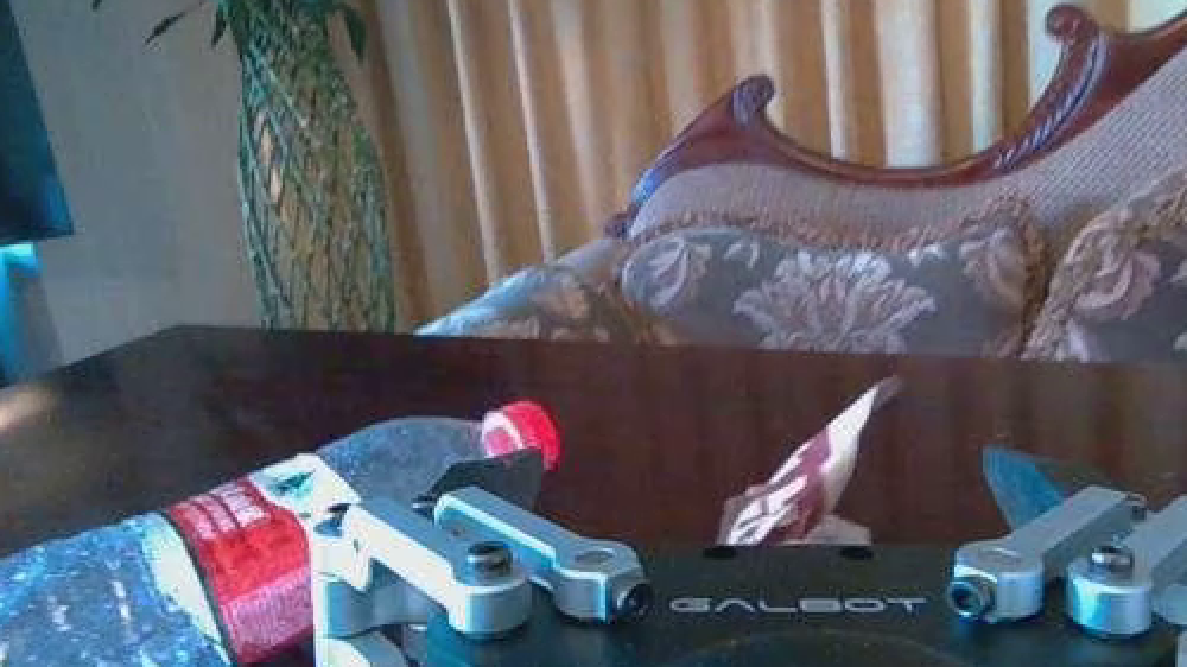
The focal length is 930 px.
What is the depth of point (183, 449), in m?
0.51
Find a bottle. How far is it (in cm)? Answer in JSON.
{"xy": [100, 625], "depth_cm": 27.2}
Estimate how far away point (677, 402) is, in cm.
49.7
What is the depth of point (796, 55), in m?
2.25
